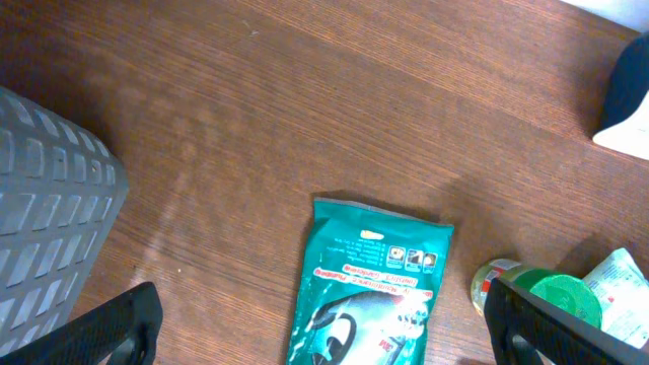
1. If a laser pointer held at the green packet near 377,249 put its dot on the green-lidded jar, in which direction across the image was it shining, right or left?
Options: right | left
right
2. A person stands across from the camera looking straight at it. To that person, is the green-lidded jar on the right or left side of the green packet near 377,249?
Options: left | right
left
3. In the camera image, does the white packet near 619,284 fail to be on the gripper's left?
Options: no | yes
yes
